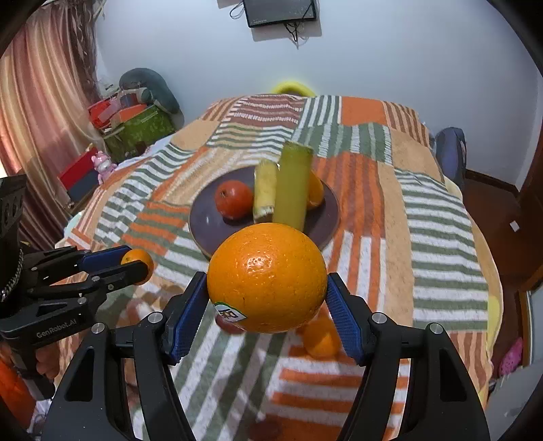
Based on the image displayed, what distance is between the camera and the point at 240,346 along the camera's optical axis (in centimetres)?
16.9

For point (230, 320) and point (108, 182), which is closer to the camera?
point (230, 320)

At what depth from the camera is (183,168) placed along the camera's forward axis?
390 mm

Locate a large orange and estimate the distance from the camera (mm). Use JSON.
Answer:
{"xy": [267, 276], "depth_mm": 93}

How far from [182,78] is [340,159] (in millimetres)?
1504

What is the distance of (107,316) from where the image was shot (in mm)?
189

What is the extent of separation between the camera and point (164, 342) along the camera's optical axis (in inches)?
2.45

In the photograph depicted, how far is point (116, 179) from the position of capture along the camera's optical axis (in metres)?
0.39

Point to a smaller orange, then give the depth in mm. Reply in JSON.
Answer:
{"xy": [321, 339], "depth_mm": 148}

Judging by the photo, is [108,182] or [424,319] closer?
[424,319]

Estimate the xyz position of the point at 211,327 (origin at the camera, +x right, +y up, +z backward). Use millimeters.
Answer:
(-52, -100, -182)

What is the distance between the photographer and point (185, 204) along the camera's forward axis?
312 mm

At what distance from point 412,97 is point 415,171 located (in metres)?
1.07

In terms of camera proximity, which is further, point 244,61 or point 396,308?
point 244,61

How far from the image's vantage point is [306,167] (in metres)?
0.20

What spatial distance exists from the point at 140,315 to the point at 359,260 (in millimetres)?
255

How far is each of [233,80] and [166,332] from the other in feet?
4.90

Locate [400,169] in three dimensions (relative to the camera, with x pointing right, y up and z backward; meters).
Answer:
(0.247, 0.101, -0.317)

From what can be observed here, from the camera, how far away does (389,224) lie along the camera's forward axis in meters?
0.23
